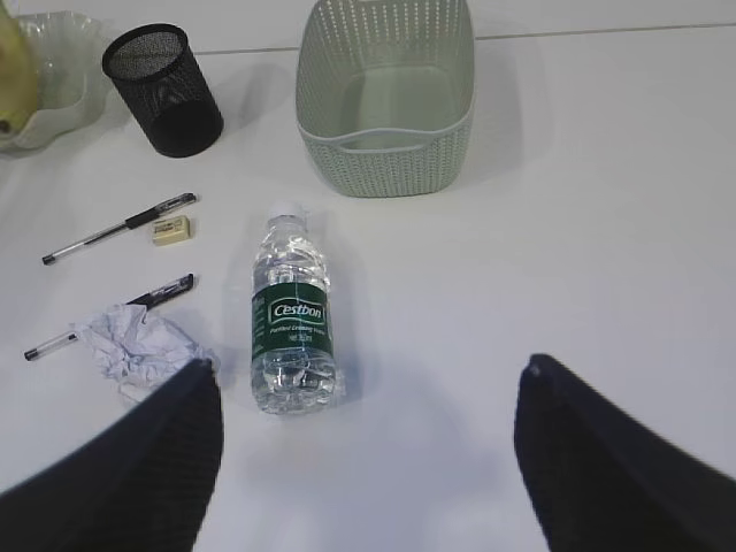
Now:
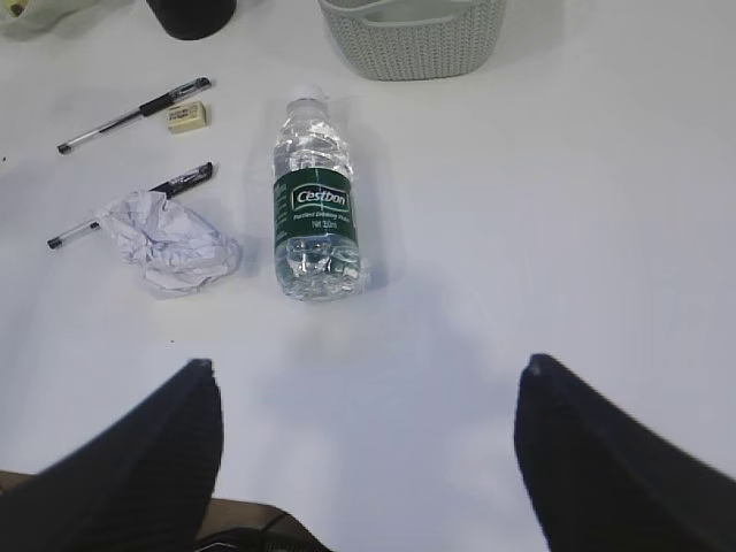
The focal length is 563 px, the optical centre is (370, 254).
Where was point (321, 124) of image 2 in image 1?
[299, 240]
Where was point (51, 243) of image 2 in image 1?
[27, 354]
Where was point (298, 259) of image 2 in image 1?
[274, 373]
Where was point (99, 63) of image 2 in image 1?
[89, 179]
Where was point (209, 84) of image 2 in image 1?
[195, 199]
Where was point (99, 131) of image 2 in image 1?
[84, 243]
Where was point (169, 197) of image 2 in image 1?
[149, 308]
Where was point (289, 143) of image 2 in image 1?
[269, 257]
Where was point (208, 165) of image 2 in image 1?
[189, 276]
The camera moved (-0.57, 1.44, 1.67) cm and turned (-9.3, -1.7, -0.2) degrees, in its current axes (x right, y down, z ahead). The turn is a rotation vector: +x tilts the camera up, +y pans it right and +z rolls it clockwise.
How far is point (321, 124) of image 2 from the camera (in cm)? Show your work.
Match in image 1: (299, 240)
Lens distortion: small
Corrected for the turn = (299, 240) rotated by (9.3, 1.7, 0.2) degrees = (315, 147)
Parallax in y = 147 − 124 = 23 px
Pixels from centre = 147 − 254 = -107 px
Depth = (focal length × move down − pixels from centre × move ahead) / parallax = (563 × 1.44 − (-107) × 1.67) / 23 = (810.72 − (-178.69)) / 23 = 989.41 / 23 = 43.0 cm
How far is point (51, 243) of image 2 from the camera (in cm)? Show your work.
Match in image 1: (27, 354)
Lens distortion: small
Corrected for the turn = (27, 354) rotated by (9.3, 1.7, 0.2) degrees = (54, 260)
Parallax in y = 260 − 243 = 17 px
Pixels from centre = 260 − 254 = 6 px
Depth = (focal length × move down − pixels from centre × move ahead) / parallax = (563 × 1.44 − 6 × 1.67) / 17 = (810.72 − 10.02) / 17 = 800.7 / 17 = 47.1 cm
